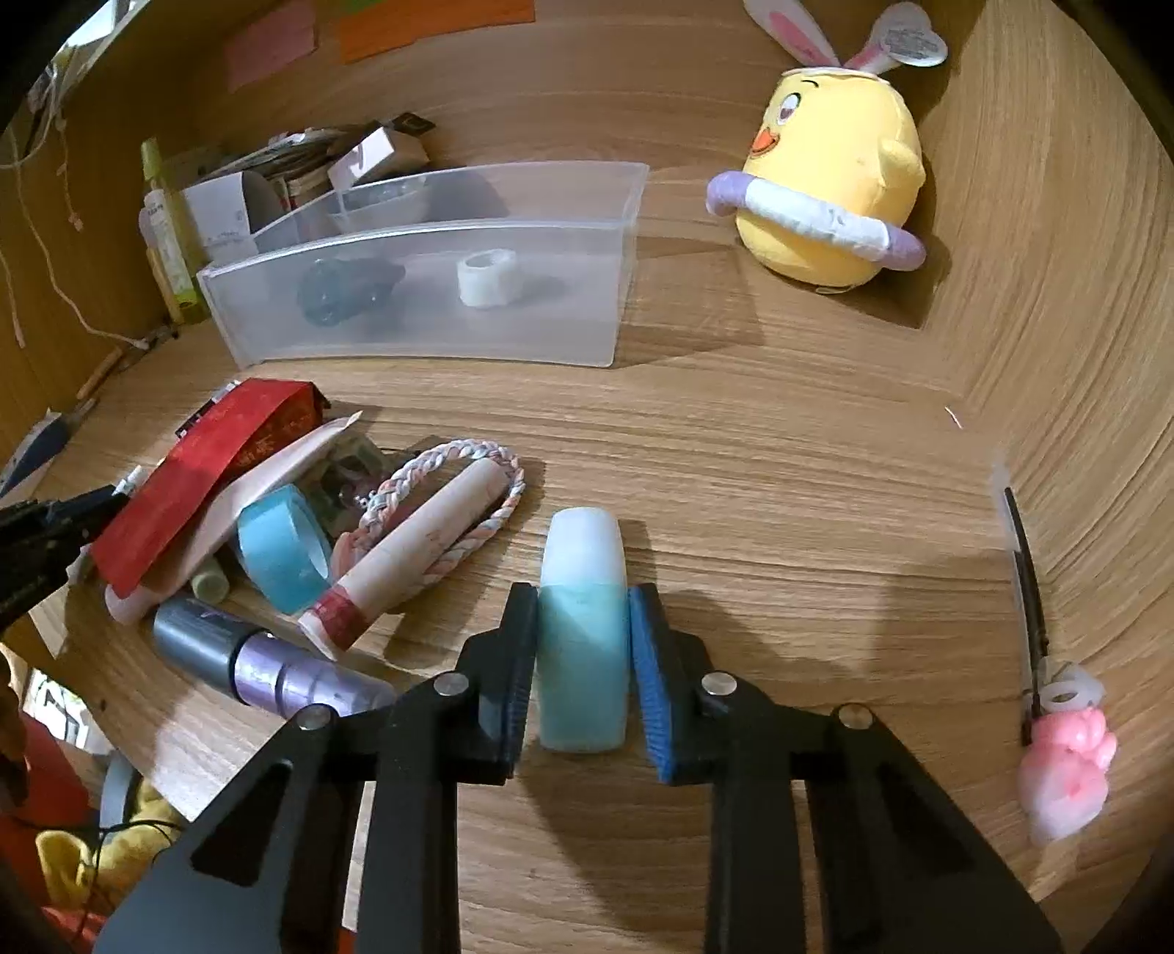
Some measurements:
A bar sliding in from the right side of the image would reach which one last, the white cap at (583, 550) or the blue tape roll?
The blue tape roll

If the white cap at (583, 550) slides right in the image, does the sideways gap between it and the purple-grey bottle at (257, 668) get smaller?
No

